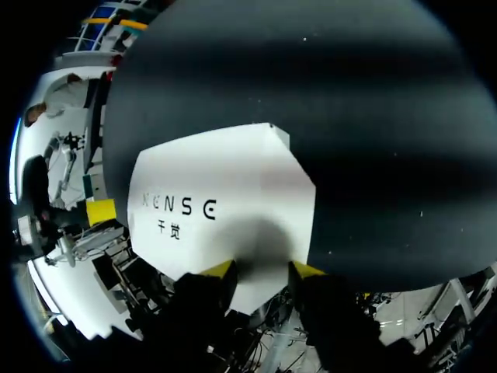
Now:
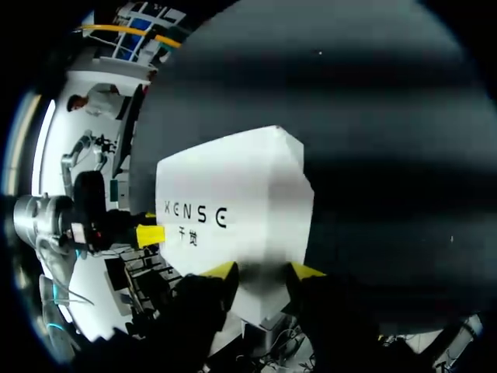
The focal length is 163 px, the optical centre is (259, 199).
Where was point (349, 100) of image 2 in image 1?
[331, 92]
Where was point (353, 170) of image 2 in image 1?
[334, 157]
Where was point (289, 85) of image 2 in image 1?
[271, 72]
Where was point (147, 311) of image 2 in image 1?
[142, 302]
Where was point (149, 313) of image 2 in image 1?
[144, 304]
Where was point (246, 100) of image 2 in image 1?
[226, 87]
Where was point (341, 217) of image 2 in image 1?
[323, 198]
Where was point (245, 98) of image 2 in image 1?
[225, 84]
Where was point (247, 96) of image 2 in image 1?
[227, 83]
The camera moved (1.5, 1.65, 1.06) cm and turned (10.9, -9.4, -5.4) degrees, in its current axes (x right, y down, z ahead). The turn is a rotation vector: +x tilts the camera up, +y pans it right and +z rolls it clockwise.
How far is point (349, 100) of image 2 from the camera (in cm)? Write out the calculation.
Match in image 1: (331, 92)
Lens distortion: too large to triangulate
Depth by eye: about 10.3 cm
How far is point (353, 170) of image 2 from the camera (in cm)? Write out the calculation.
Match in image 1: (334, 157)
Lens distortion: too large to triangulate
Depth by eye: about 10.7 cm
